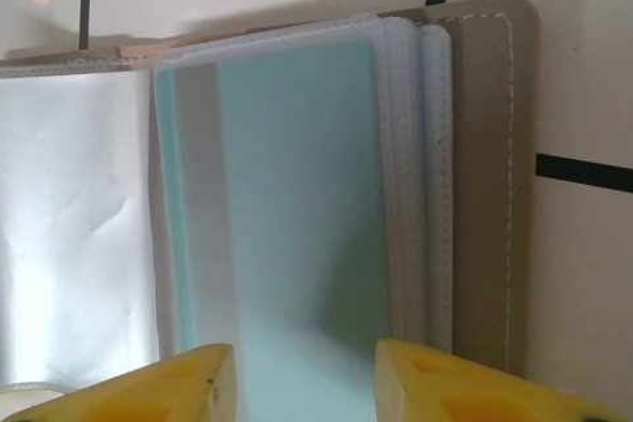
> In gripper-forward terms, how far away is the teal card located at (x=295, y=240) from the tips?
Depth-wise, along the approach, the teal card located at (x=295, y=240) lies in front of the fingers by 2.5 cm.
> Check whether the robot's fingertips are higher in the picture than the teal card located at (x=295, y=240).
No.
